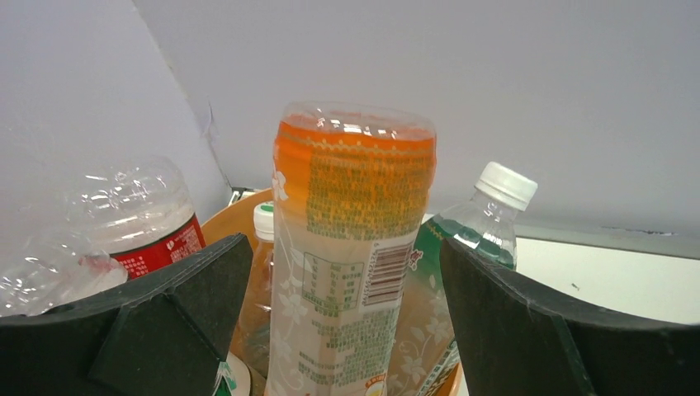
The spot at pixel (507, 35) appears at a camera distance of 13.9 inches.
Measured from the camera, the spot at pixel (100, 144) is 14.8 inches away.
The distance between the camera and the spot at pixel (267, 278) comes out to 9.4 inches.
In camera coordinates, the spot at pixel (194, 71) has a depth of 18.2 inches.
